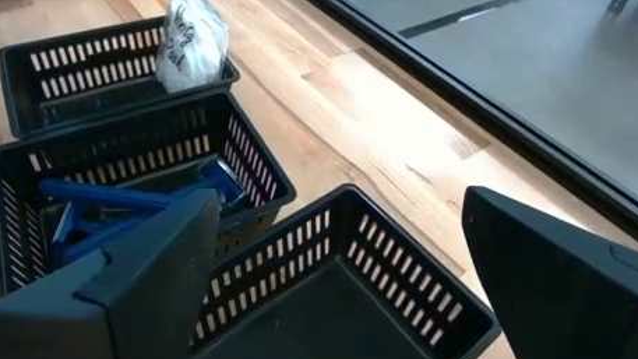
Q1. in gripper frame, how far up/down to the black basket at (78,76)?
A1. down 3.2 cm

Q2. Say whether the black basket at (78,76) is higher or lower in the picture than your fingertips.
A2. higher

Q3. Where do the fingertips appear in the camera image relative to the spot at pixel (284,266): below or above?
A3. above

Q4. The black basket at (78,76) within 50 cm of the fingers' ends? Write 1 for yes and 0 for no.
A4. 1

